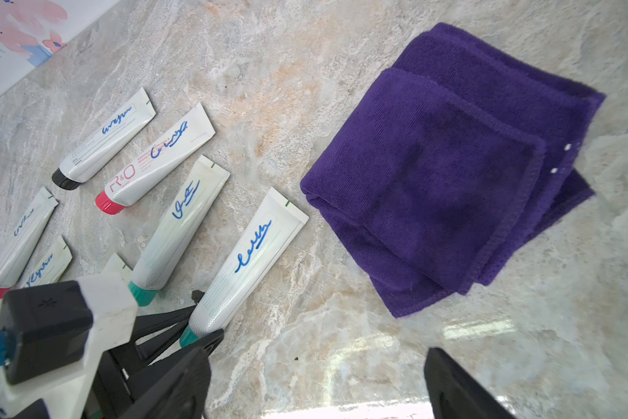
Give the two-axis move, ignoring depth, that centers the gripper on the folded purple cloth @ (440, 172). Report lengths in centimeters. right: 8.4 and up: 3.7
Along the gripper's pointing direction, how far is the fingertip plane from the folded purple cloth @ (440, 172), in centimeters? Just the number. 11.3
